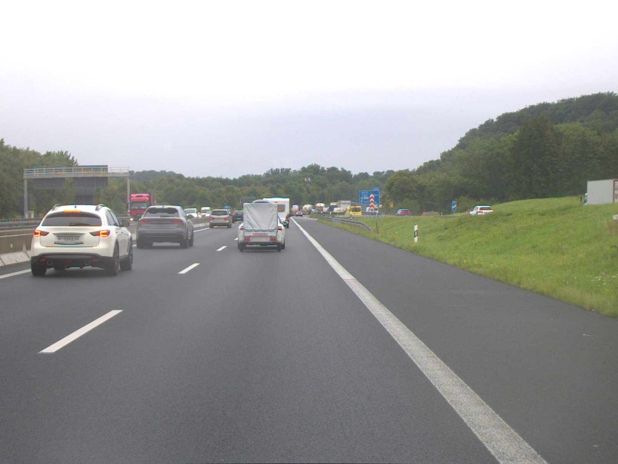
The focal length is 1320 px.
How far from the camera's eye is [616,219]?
47.9 m

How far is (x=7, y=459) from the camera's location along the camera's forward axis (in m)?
7.96

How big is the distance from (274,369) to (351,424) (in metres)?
3.21

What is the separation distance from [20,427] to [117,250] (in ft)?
66.6

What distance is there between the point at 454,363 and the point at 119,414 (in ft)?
14.2

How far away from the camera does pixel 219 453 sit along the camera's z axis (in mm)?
8222

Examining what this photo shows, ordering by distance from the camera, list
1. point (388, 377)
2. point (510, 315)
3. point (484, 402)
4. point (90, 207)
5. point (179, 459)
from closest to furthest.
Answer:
point (179, 459) → point (484, 402) → point (388, 377) → point (510, 315) → point (90, 207)

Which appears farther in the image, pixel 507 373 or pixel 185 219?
pixel 185 219

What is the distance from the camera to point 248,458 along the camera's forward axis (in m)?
8.08

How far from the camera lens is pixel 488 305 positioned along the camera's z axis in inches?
818

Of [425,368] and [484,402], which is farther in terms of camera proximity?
[425,368]

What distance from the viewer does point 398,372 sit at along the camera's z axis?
40.2ft

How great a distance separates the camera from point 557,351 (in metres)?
14.2

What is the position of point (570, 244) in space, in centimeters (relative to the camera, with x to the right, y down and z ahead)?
(811, 37, 4122)

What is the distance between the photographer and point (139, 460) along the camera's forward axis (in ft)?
26.3

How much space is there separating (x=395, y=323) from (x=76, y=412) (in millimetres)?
8515

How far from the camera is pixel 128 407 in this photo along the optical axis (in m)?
10.0

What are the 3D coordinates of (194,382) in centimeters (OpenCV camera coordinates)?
(-99, 129, 1137)

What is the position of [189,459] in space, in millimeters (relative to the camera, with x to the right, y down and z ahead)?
(-723, 1363, 7984)

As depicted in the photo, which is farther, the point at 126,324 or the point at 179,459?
the point at 126,324

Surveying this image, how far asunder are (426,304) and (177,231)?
31192mm

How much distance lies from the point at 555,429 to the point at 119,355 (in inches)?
221

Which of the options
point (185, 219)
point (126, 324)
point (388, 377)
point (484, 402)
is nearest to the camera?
point (484, 402)
